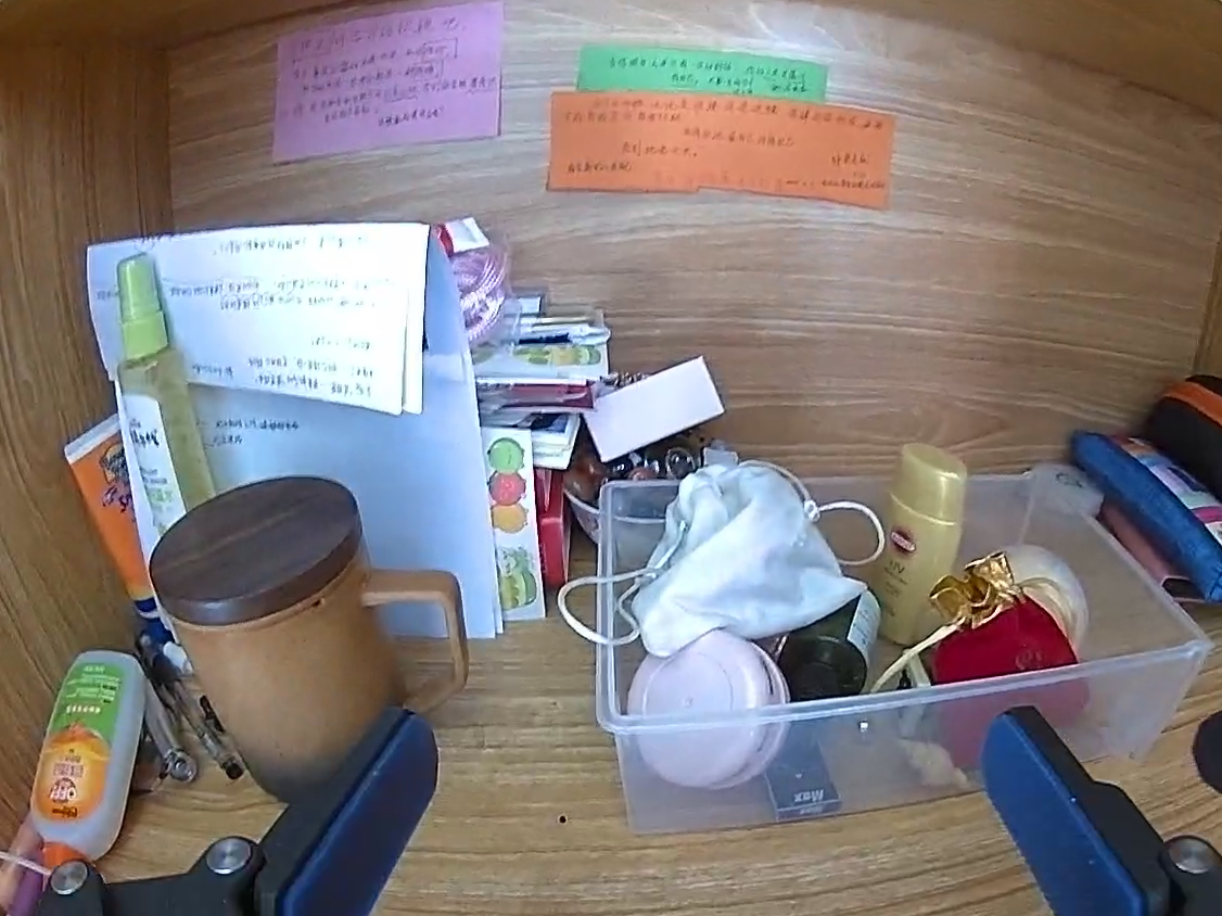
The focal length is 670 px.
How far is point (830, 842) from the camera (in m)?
0.241
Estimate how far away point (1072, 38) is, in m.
0.307
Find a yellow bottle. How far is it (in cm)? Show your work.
Pixel: (924, 529)
Opposite edges: (891, 540), (958, 552)
Apparent span = sqrt((958 - 891)**2 + (552 - 540)**2) = 68 px
Physical span ~ 3.3 cm
Depth = focal length * physical span / apparent span = 670 * 3.3 / 68 = 32.5 cm
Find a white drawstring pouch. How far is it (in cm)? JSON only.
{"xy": [745, 550], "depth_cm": 26.0}
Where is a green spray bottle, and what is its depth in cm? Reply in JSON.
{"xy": [153, 387], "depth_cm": 20.9}
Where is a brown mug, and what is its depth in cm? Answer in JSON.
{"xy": [289, 648], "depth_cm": 19.0}
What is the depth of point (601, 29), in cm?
29.8
